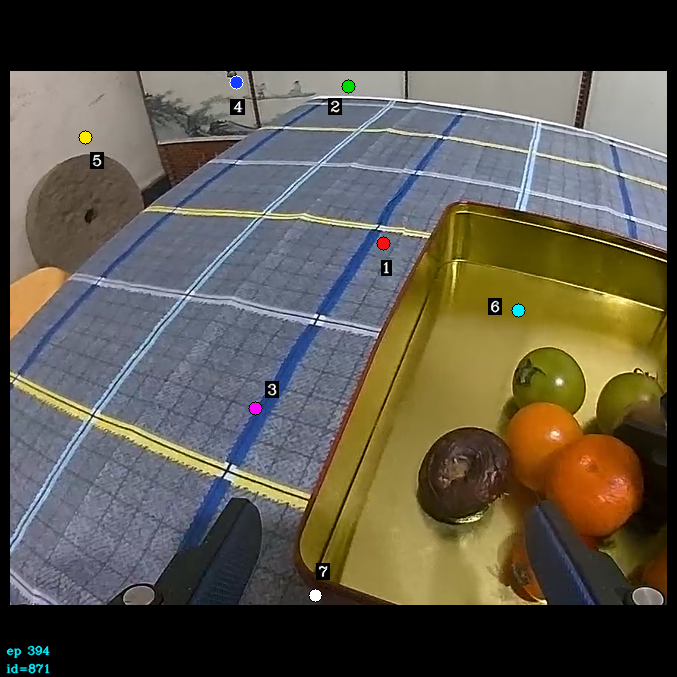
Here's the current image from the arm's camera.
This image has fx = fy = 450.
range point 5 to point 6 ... 160 centimeters
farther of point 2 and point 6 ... point 2
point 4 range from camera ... 124 centimeters
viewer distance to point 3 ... 23 centimeters
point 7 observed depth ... 16 centimeters
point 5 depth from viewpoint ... 129 centimeters
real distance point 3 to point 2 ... 116 centimeters
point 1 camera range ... 32 centimeters
